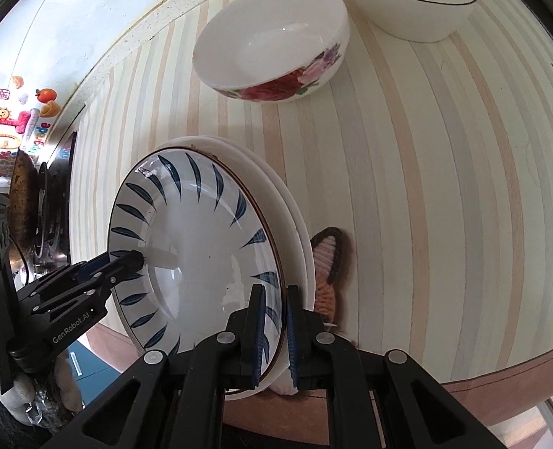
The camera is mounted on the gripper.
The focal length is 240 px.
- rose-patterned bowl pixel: 271,44
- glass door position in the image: Not in frame.
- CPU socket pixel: Not in this picture.
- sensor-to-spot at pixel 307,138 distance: 0.14 m.
